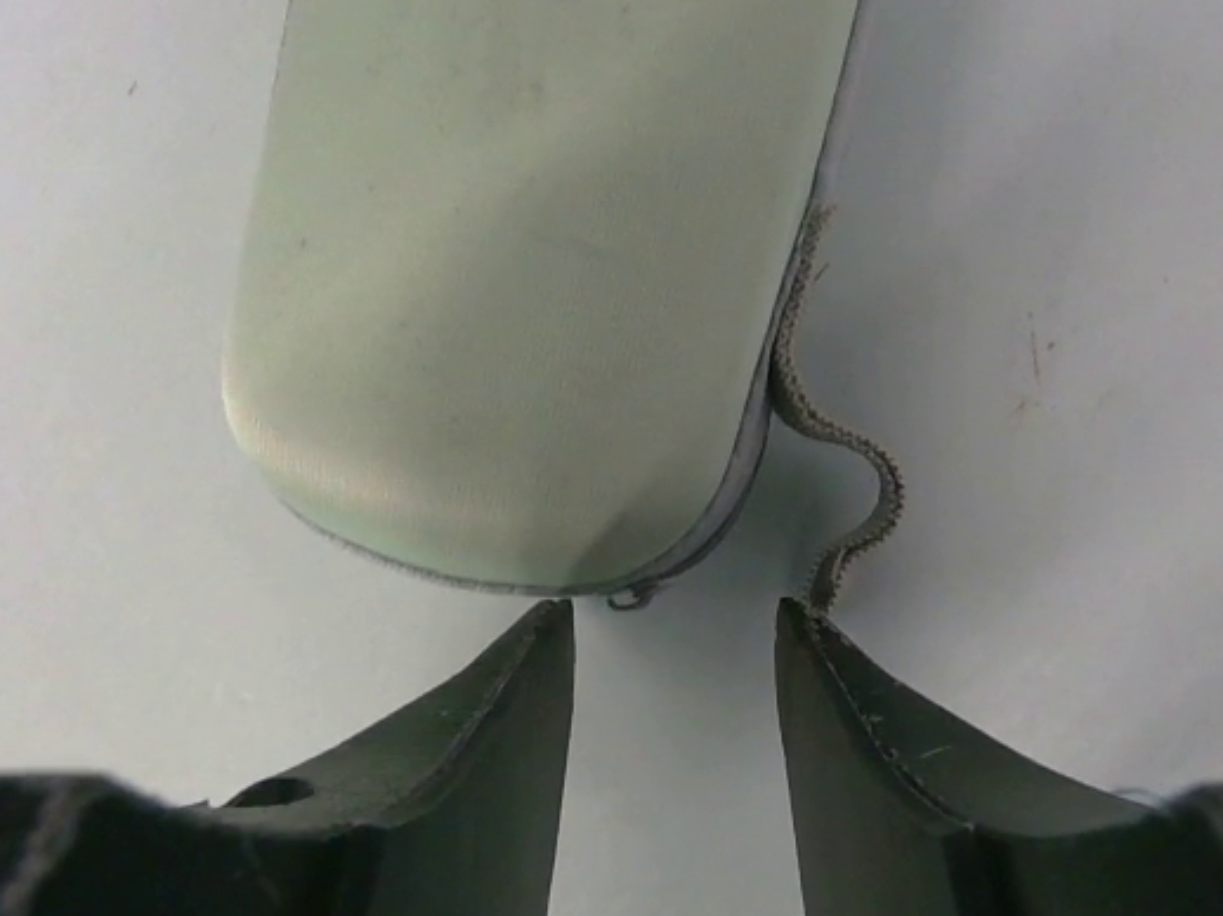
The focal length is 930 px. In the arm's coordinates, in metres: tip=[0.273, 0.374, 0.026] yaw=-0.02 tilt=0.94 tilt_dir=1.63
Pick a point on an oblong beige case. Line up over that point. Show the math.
Oblong beige case: at (544, 171)
Where the gripper would land: (678, 619)
Offset right in the picture ~ -0.010 m
Offset up in the picture ~ 0.058 m
Picture right, in the arm's axes = (cos(yaw), sin(yaw)) = (cos(-0.02), sin(-0.02)) = (1.000, -0.020)
Picture up, in the arm's axes = (-sin(yaw), cos(yaw)) = (0.020, 1.000)
Move = offset right * picture right + offset up * picture up = -0.010 * (1.000, -0.020) + 0.058 * (0.020, 1.000) = (-0.009, 0.058) m
New position = tip + move = (0.273, 0.374) + (-0.009, 0.058) = (0.264, 0.432) m
Length of the move = sqrt((-0.009)**2 + 0.058**2) = 0.059 m
Lined up before moving (within 0.02 m)? 0.059 >= 0.02, so no
